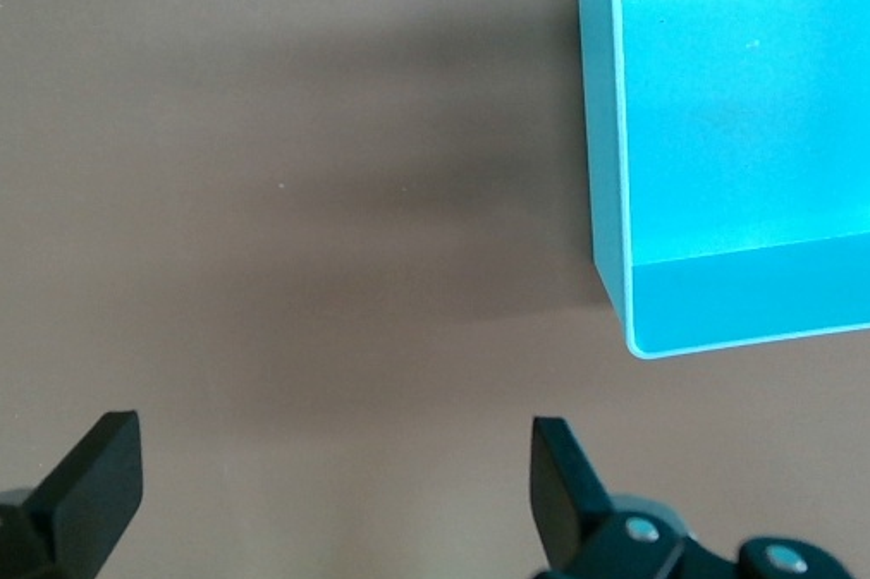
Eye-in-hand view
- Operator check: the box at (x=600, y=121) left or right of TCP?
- right
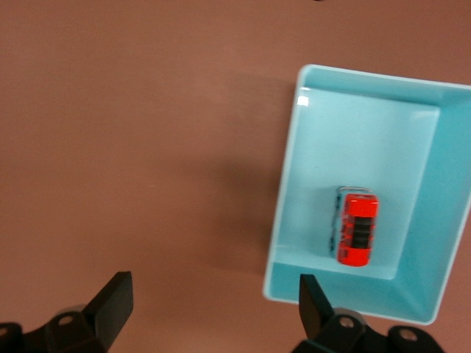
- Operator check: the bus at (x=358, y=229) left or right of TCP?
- right
